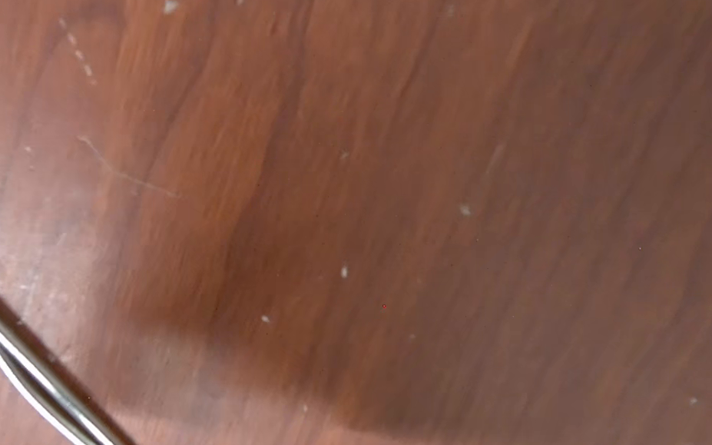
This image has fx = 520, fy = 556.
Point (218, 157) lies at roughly 9.1 centimeters from the camera.
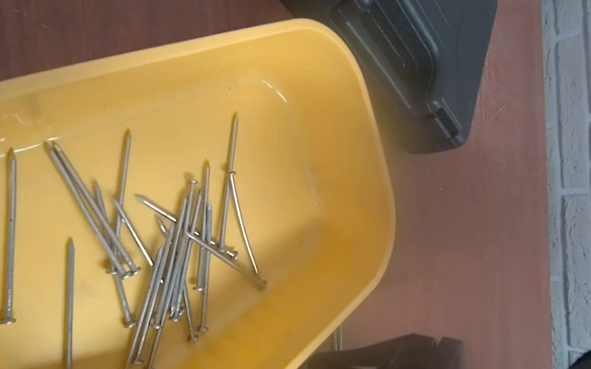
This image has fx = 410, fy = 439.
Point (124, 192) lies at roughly 22.4 centimeters from the camera.
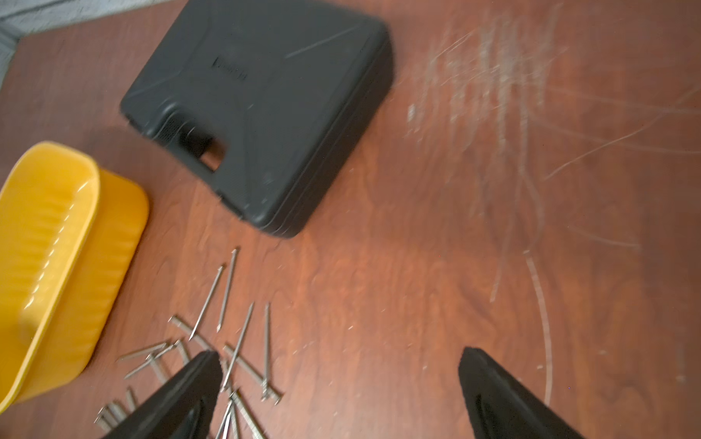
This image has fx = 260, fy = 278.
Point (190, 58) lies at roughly 23.9 centimeters from the camera.
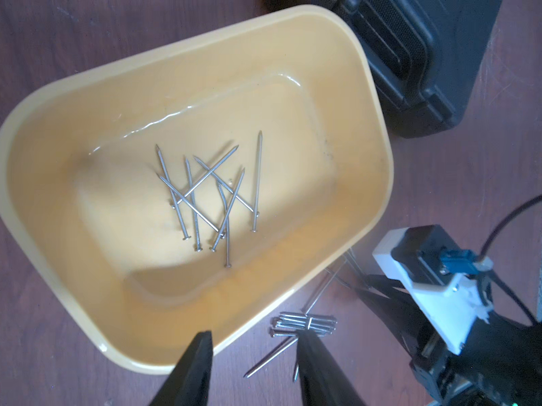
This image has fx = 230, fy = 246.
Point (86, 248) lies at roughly 15.1 centimeters from the camera.
